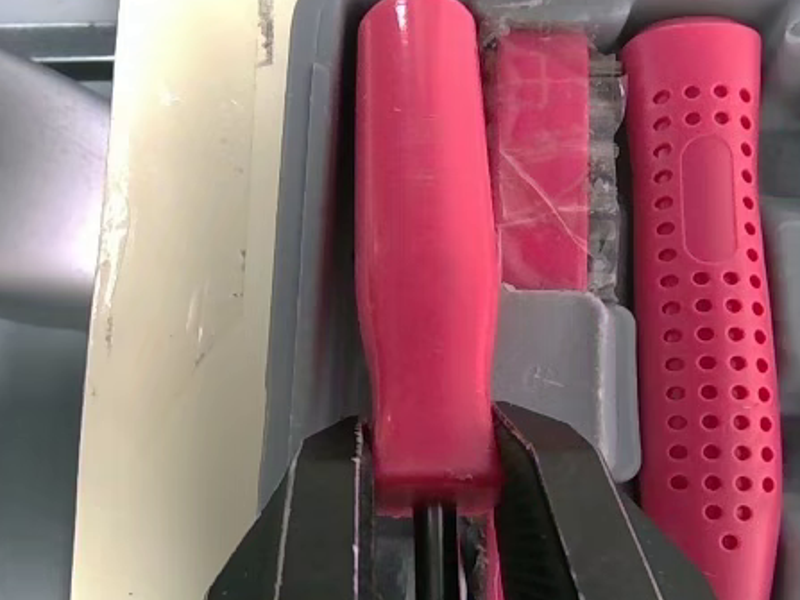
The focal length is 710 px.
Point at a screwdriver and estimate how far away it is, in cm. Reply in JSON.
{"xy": [426, 265], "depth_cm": 9.4}
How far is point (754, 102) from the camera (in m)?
0.117
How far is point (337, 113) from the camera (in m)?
0.115
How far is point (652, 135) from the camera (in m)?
0.119
